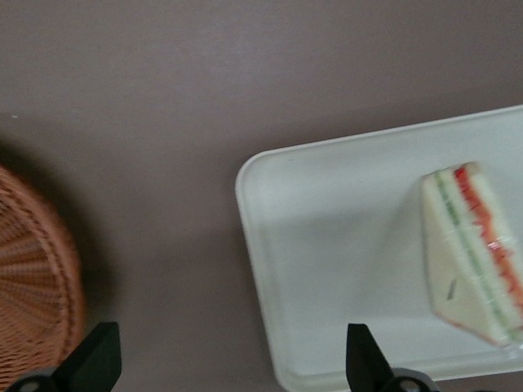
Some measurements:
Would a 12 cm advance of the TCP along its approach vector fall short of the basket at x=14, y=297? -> Yes
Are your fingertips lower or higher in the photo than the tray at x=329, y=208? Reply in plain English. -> In the photo, the fingertips appear lower than the tray at x=329, y=208.
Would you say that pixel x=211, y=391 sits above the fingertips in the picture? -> No.
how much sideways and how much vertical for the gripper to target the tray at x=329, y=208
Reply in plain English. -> Getting the TCP in line with the tray at x=329, y=208 takes 7.3 cm right and 1.5 cm up.
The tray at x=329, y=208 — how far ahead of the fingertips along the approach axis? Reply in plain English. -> The approach depth from the fingertips to the tray at x=329, y=208 is about 20.1 cm.
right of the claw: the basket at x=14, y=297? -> No
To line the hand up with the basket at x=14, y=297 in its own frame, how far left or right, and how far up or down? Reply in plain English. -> The sideways and vertical offset from the gripper's axis to the basket at x=14, y=297 is 24.0 cm left and 7.9 cm down.
